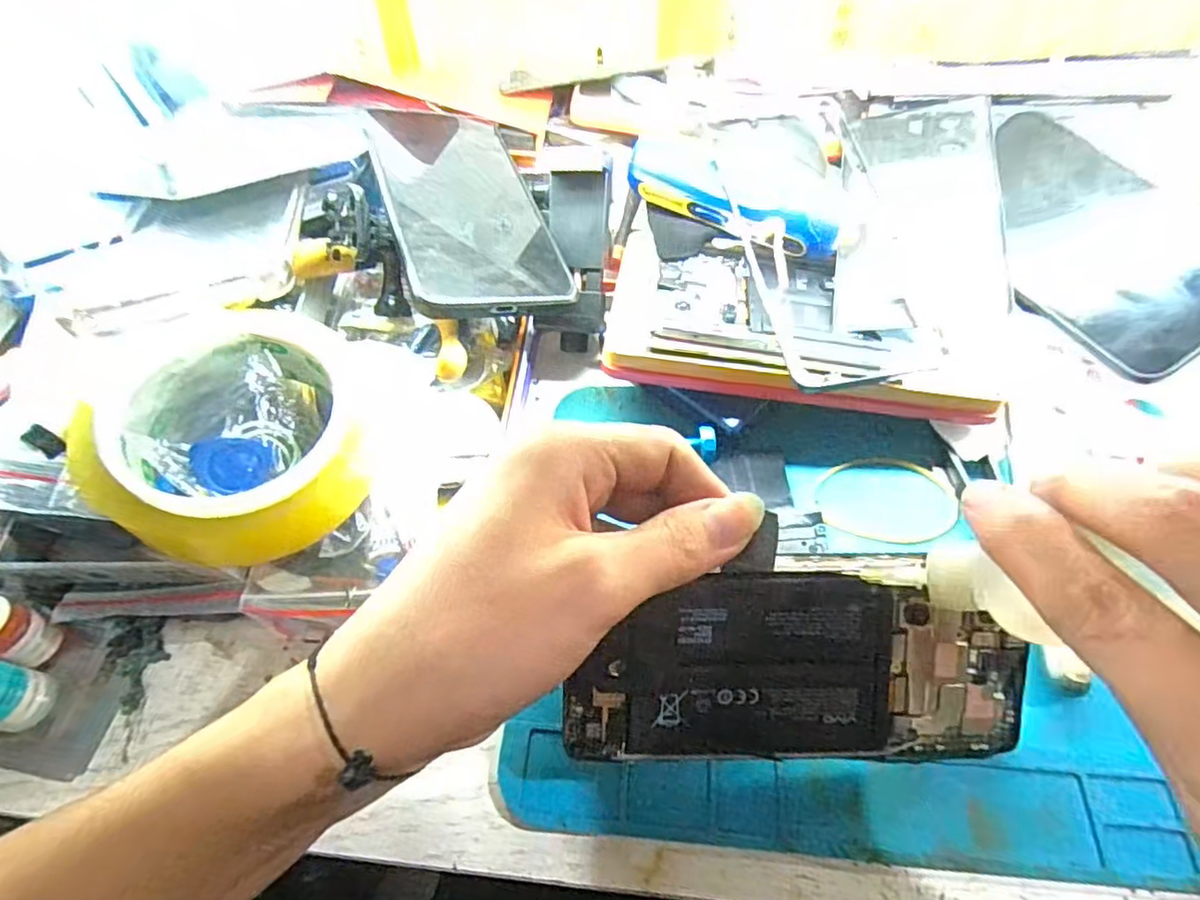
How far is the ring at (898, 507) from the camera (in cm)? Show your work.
Opposite edges: (812, 494), (959, 510)
True size across the line of sight ≈ 6.6 cm
Size in pixels = √((959 - 812)² + (510 - 494)²) = 148 px
Focal length ≈ 630 px
Depth = focal length · true size / size in pixels = 630 · 6.6 / 148 = 28.1 cm
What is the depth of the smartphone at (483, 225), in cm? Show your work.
Opposite edges: (370, 112), (575, 300)
True size across the line of sight ≈ 14.1 cm
Size in pixels = √((575 - 370)² + (300 - 112)²) = 278 px
Depth = focal length · true size / size in pixels = 630 · 14.1 / 278 = 32.0 cm
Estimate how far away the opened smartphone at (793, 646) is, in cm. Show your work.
Opposite edges: (562, 684), (1025, 684)
True size across the line of sight ≈ 15.6 cm
Size in pixels = 1025 - 562 = 463 px
Depth = focal length · true size / size in pixels = 630 · 15.6 / 463 = 21.2 cm
